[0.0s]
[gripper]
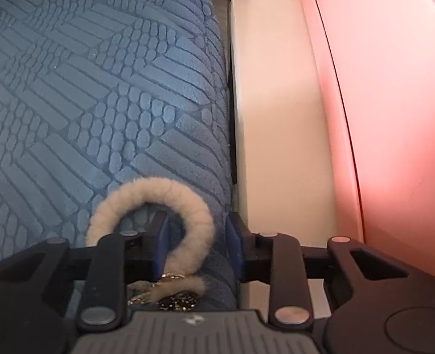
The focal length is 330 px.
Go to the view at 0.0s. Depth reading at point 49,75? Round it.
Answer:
approximately 22 centimetres
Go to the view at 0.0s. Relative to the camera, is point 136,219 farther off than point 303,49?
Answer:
no
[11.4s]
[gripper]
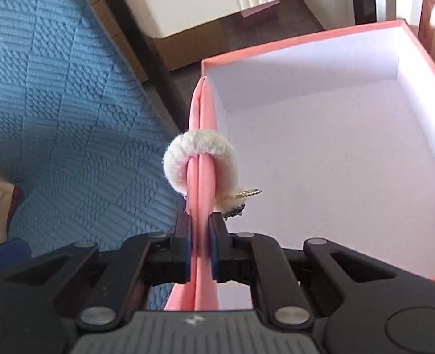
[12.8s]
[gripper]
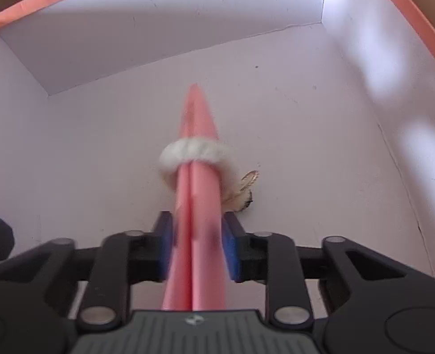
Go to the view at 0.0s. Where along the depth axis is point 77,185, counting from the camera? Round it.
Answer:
approximately 17 centimetres
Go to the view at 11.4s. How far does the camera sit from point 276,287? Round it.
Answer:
approximately 7 centimetres
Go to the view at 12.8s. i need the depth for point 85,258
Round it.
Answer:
approximately 8 centimetres
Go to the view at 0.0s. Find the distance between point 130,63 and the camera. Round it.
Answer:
approximately 22 centimetres
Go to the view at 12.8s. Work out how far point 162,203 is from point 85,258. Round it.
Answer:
approximately 16 centimetres
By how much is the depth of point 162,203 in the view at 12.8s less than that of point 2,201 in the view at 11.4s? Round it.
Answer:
29 centimetres
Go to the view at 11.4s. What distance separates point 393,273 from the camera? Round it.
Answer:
approximately 7 centimetres
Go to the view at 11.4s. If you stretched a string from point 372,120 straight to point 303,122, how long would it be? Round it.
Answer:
approximately 11 centimetres
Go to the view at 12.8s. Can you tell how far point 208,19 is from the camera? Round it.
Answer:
approximately 26 centimetres
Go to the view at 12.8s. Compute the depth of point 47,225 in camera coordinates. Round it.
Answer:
approximately 24 centimetres
